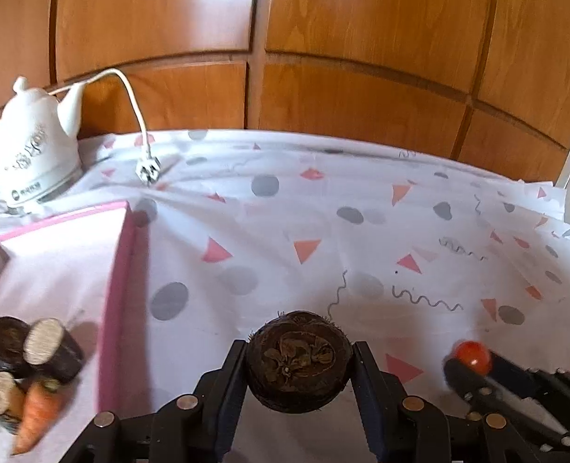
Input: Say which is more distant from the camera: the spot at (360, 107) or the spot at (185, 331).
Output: The spot at (360, 107).
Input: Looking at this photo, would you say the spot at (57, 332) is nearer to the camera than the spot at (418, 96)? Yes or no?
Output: Yes.
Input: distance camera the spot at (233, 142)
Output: 42.7 cm.
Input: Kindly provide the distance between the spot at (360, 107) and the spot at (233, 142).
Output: 21.3 cm.
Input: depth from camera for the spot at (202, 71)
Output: 38.9 cm.
